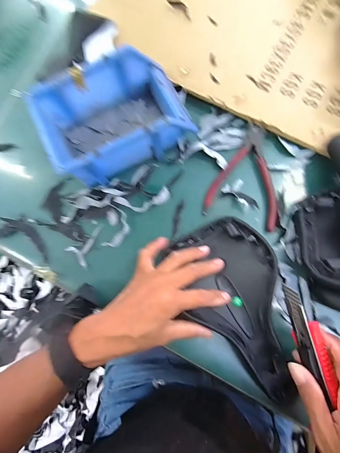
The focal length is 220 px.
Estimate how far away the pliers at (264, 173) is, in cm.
30.7
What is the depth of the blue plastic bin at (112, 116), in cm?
29.3
